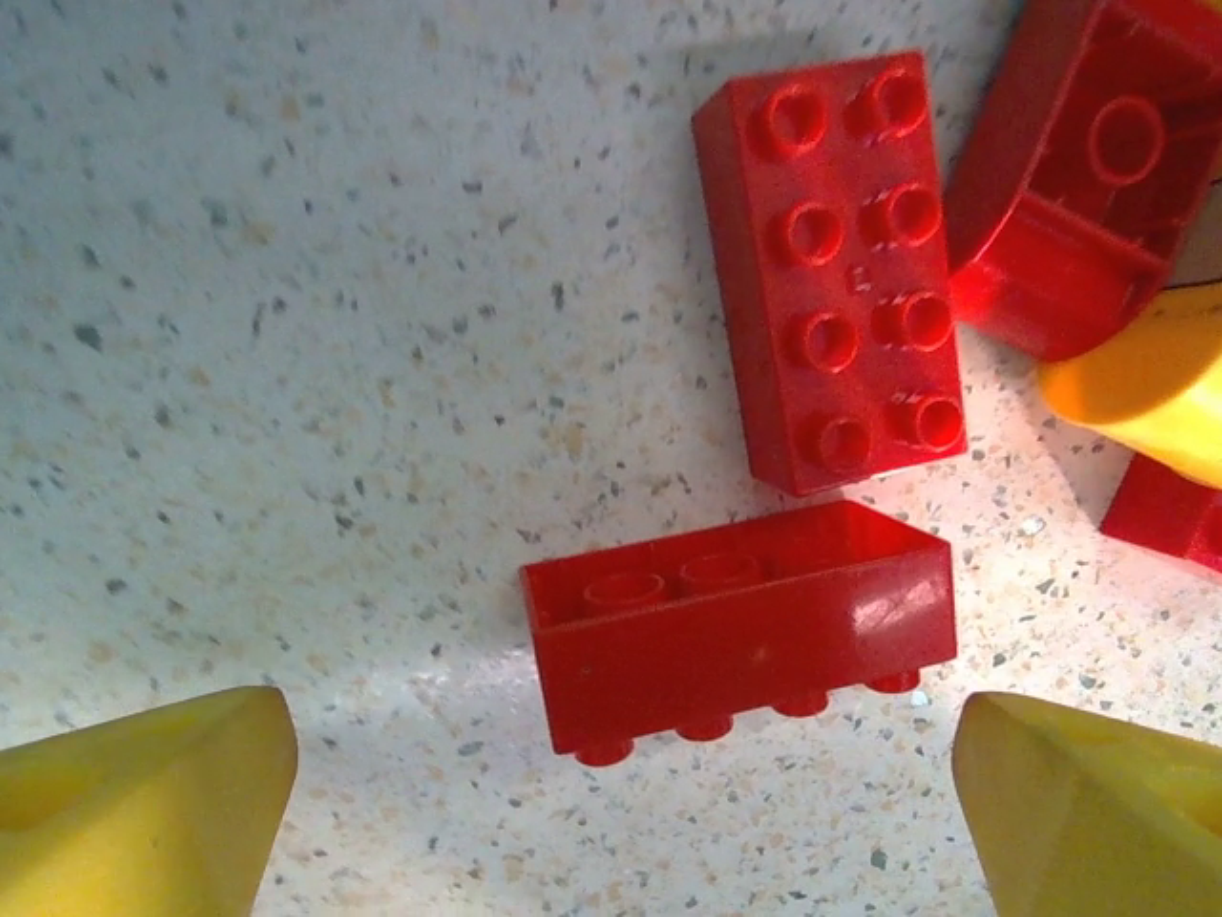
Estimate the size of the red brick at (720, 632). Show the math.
Physical size: about 6.3 cm
Edge pixels: (538, 670), (951, 584)
Apparent size = sqrt((951 - 538)^2 + (670 - 584)^2) = 422 px
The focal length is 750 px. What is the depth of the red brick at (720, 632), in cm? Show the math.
Depth = focal length * physical size / apparent size = 750 * 6.3 / 422 = 11.2 cm
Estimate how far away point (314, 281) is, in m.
0.118
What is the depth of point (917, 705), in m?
0.150
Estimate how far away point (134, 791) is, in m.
0.065
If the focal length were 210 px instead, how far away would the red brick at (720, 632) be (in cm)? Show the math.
Depth = focal length * physical size / apparent size = 210 * 6.3 / 422 = 3.1 cm
